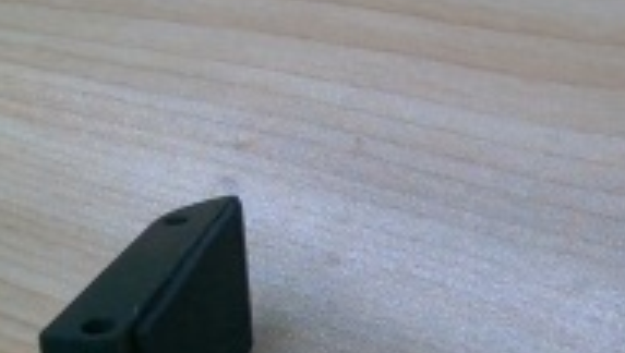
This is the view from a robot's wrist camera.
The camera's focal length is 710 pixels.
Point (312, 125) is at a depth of 123mm.
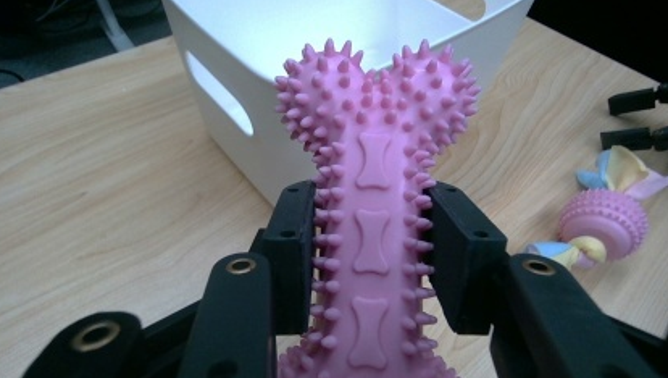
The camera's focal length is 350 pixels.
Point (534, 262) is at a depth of 70mm.
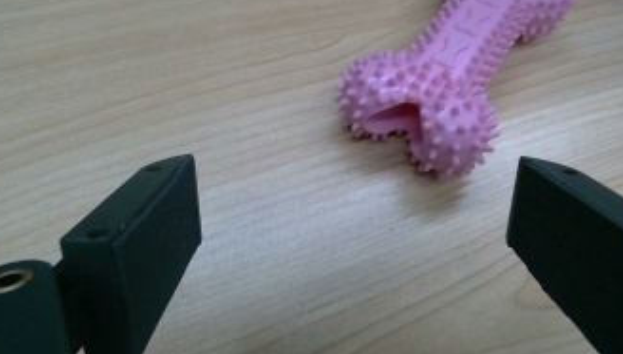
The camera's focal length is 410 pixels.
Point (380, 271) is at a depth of 137mm.
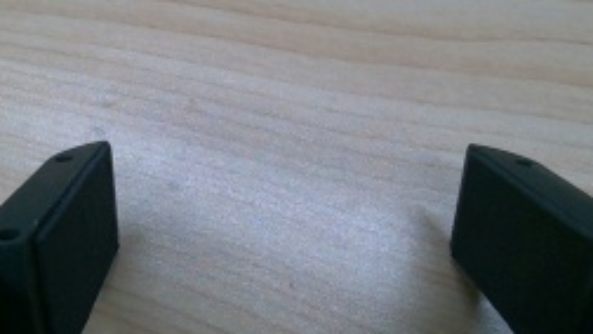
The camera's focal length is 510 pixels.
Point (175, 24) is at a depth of 128mm.
